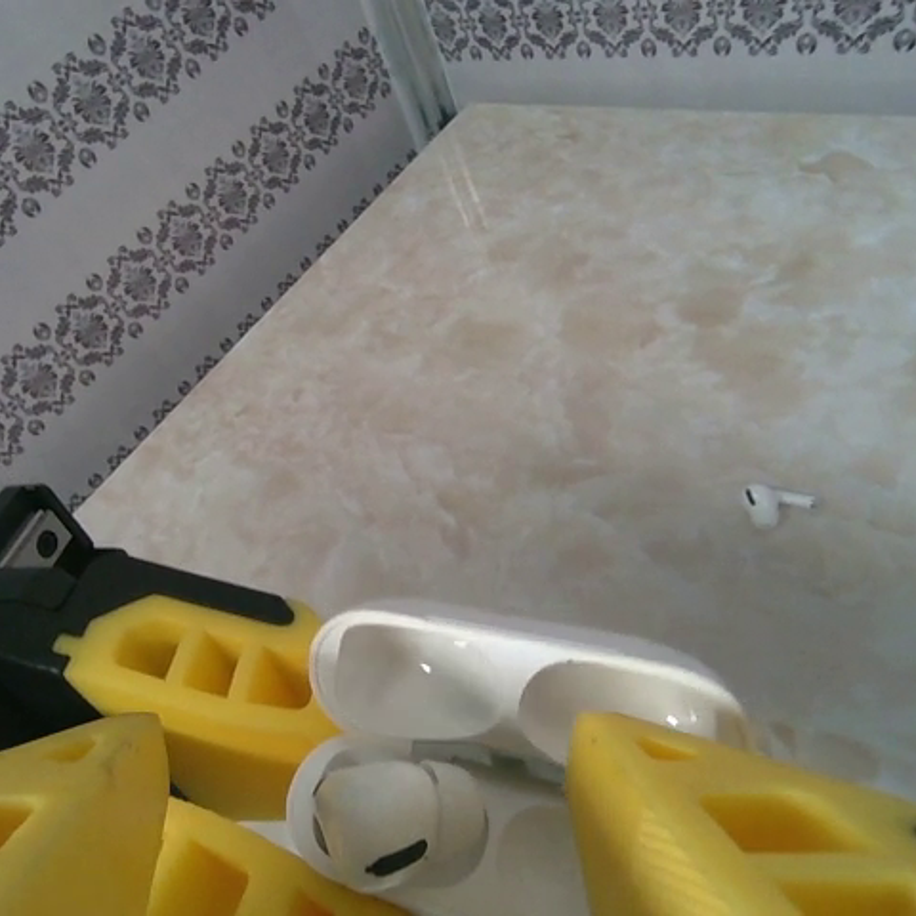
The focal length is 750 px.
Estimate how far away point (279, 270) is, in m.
0.750
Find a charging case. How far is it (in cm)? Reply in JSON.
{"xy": [479, 691], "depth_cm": 10.5}
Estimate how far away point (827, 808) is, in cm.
6.7
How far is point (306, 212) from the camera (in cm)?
74.8
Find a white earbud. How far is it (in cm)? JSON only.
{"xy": [764, 500], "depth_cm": 36.9}
